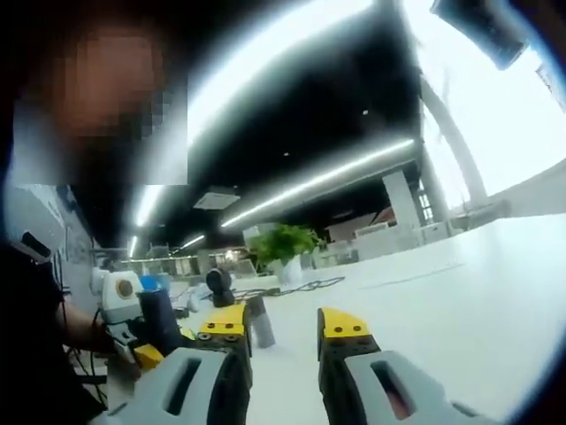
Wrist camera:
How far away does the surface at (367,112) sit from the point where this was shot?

2.45 m

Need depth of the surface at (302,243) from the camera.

0.92 m

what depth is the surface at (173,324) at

0.13 m

